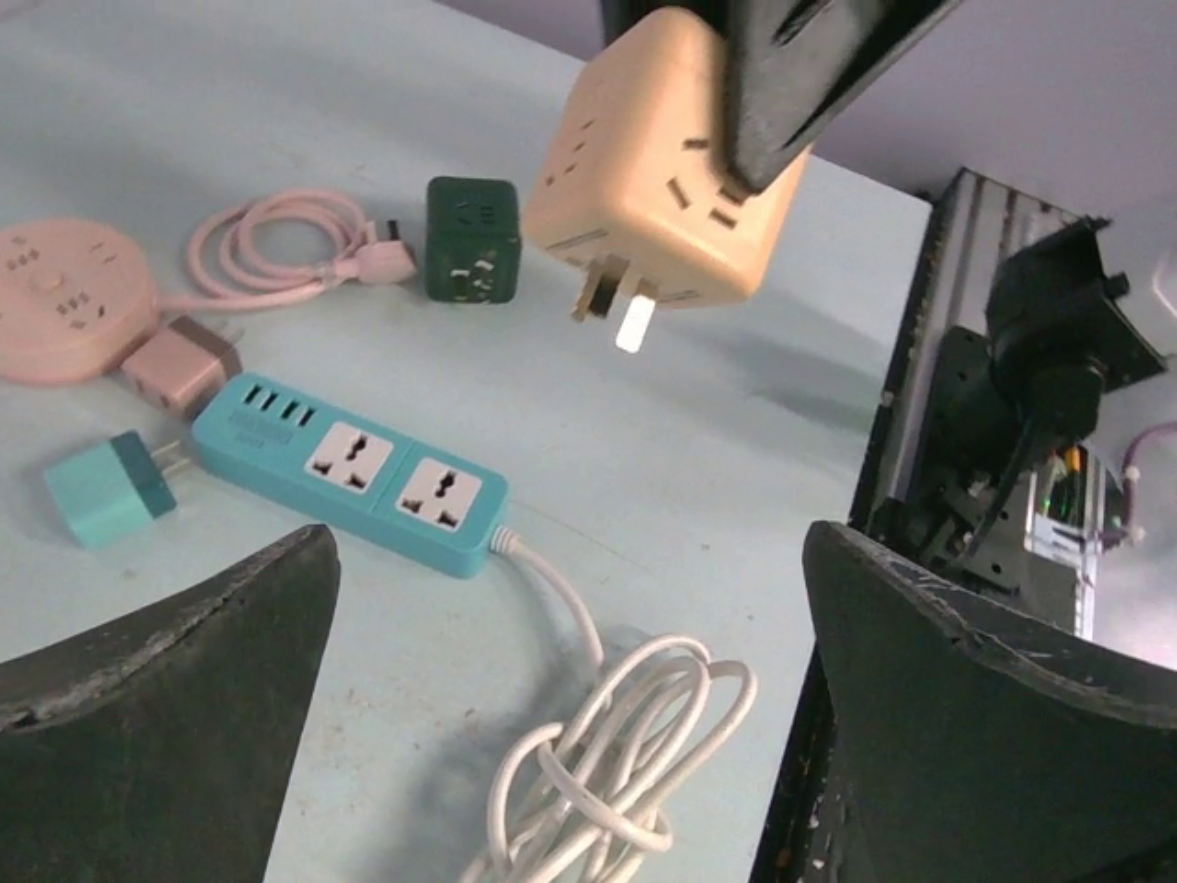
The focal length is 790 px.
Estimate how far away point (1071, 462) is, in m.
0.514
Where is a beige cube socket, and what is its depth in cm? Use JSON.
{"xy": [639, 210], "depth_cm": 19.0}
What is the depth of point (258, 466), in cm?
38.7
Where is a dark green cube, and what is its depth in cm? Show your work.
Location: (471, 203)
Opposite edges: (471, 302), (475, 179)
Apparent span = sqrt((475 - 471)^2 + (302 - 179)^2) = 123 px
Actual span: about 7.5 cm
Depth = focal length * actual span / apparent span = 790 * 7.5 / 123 = 48.2 cm
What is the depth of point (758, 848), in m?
0.357
